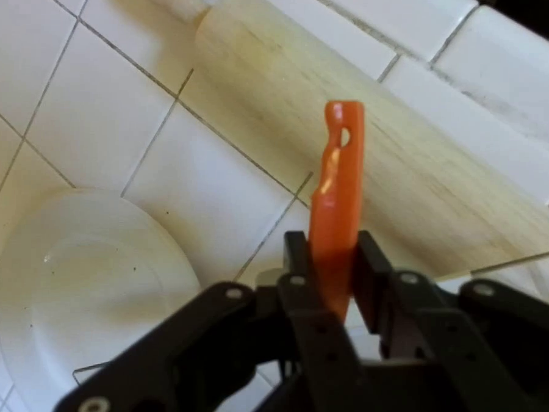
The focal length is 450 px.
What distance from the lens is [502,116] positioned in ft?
0.804

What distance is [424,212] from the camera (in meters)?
0.207

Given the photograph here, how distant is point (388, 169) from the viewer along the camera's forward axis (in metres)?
0.211

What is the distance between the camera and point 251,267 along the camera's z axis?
0.304 m

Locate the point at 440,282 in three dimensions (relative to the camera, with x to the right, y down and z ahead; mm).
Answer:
(68, 31, 187)

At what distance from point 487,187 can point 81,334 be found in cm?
31.3

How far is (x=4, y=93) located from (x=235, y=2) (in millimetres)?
257

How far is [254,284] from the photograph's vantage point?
304mm

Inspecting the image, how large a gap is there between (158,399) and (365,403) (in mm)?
39

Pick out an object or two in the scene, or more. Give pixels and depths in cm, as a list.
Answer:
- rolling pin (417, 175): 20.7 cm
- orange-handled utensil (341, 192): 15.7 cm

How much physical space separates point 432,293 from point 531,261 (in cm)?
7.6

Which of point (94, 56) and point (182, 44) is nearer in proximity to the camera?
point (182, 44)

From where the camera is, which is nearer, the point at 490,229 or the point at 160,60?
the point at 490,229

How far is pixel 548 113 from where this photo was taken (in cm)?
23.8

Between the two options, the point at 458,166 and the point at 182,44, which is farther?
the point at 182,44

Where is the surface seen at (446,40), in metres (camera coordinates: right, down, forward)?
(0.094, -0.091, 0.251)

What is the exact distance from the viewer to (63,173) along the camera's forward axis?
0.360 metres

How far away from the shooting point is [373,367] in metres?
0.096
